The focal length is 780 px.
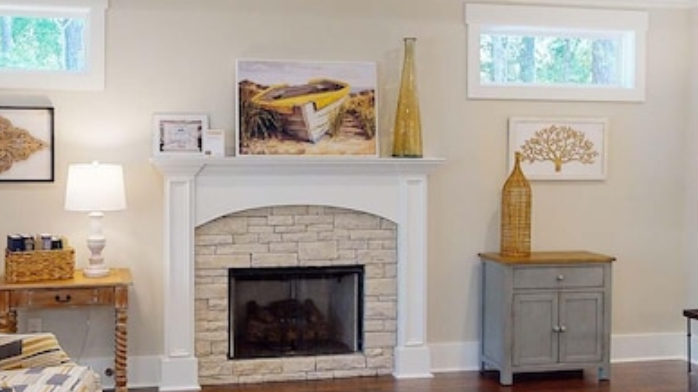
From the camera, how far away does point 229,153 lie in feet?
15.8

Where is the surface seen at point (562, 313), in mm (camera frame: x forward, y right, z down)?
(5006, 1321, 731)

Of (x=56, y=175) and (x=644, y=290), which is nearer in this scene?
(x=56, y=175)

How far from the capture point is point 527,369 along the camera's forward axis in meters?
4.96

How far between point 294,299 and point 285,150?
980 millimetres

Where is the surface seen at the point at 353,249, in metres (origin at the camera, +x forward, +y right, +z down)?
(5.00, 0.02, 0.34)

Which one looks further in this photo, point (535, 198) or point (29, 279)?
point (535, 198)

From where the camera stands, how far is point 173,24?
467 centimetres

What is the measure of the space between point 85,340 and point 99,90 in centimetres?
151

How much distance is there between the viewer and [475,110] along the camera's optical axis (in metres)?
5.23

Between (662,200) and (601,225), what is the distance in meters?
0.50

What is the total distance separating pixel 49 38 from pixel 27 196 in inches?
38.1

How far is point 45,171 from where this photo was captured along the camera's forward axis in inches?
178

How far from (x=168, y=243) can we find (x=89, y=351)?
2.66ft

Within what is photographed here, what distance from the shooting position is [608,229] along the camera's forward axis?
5541 millimetres

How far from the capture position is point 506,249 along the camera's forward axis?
514cm

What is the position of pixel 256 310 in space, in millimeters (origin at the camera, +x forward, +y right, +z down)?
(4989, -595, 729)

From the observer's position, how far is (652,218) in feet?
18.5

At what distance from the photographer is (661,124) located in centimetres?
560

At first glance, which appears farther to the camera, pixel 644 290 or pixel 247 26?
pixel 644 290

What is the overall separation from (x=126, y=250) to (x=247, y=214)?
0.76 meters
